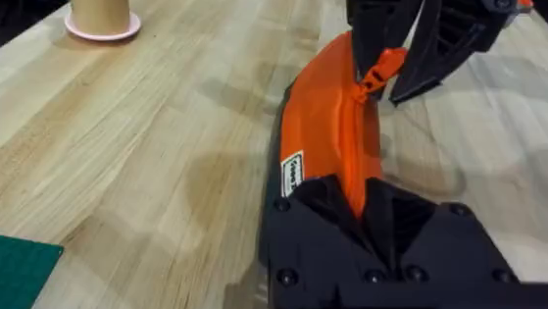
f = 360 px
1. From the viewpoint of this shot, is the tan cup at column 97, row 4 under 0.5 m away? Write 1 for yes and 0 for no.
1
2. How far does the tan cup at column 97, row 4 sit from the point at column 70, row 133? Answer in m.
0.154
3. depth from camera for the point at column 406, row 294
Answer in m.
0.089
